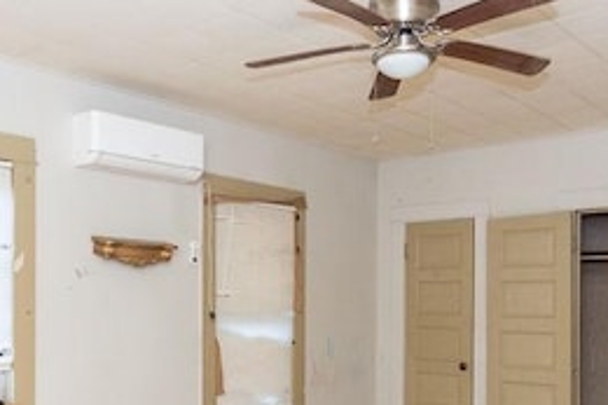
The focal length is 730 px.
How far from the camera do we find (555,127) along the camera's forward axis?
516cm

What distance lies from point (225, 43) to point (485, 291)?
3.03 metres

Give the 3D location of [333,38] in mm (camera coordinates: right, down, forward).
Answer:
(134, -743, 3512)

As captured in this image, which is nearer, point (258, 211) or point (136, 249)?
point (136, 249)

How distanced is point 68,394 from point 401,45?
2642mm

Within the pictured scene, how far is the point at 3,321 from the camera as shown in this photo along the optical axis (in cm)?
373

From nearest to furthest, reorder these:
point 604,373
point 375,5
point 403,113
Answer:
point 375,5
point 403,113
point 604,373

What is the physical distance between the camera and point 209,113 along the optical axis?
195 inches

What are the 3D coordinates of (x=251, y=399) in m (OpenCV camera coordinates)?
(-0.38, 1.42, 5.08)

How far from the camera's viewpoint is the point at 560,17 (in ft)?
10.8

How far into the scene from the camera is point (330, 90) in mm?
4357

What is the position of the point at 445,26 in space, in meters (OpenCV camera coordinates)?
(0.49, -0.59, 2.62)

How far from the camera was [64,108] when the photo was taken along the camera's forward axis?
164 inches

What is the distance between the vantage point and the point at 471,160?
19.1 feet

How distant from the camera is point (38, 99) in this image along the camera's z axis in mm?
4056

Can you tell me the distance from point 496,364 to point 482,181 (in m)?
1.42

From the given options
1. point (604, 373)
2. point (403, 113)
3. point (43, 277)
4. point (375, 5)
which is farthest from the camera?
point (604, 373)

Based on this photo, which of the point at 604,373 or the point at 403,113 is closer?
the point at 403,113

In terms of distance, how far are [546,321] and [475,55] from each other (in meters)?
3.05

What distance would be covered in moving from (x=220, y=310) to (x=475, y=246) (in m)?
2.10

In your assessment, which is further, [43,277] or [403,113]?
[403,113]

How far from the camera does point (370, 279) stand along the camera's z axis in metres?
6.23

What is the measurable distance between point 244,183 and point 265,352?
1.23 metres
